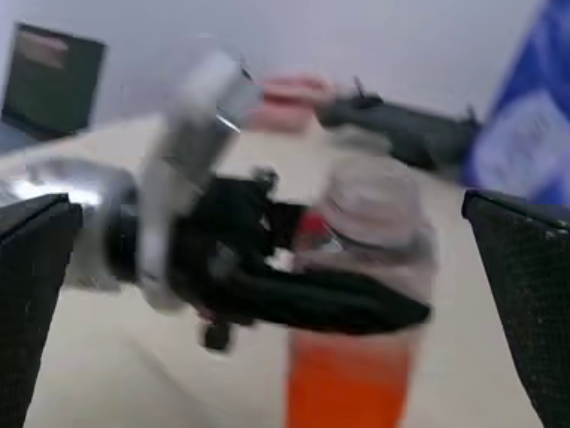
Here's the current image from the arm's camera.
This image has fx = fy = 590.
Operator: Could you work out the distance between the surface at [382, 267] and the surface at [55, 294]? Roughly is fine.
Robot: 16 cm
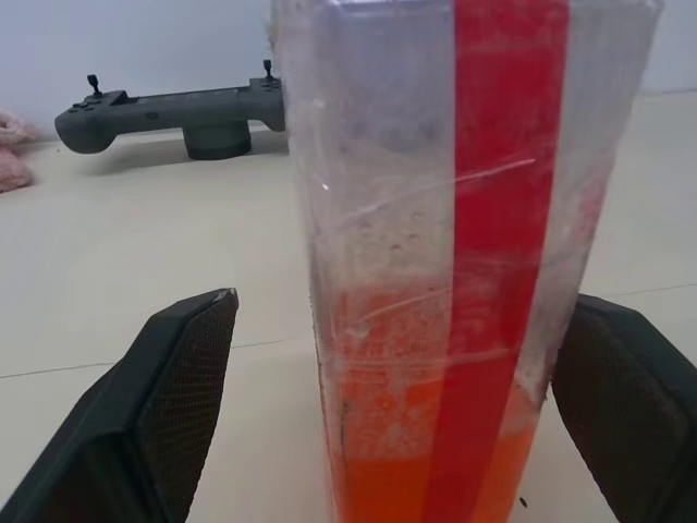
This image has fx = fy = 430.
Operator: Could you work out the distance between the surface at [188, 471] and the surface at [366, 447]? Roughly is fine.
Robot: 3 cm
